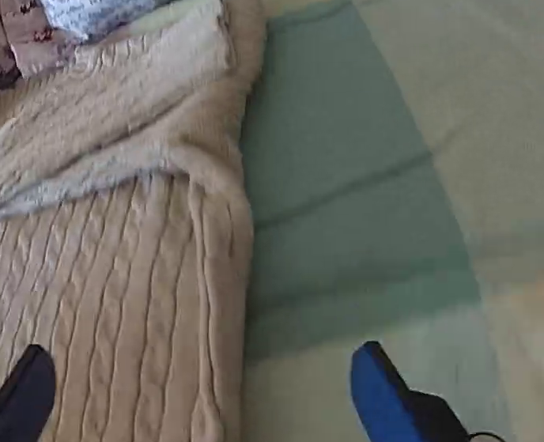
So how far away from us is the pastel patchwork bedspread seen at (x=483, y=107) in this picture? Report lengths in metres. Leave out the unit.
0.219
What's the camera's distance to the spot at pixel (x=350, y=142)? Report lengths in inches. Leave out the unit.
9.3
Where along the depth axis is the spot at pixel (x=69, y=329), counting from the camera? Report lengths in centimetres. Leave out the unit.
22.5
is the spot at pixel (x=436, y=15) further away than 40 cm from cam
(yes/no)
No
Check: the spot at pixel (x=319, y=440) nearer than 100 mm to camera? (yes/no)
No
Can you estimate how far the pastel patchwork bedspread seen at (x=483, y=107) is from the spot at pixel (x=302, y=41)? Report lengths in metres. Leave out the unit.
0.113
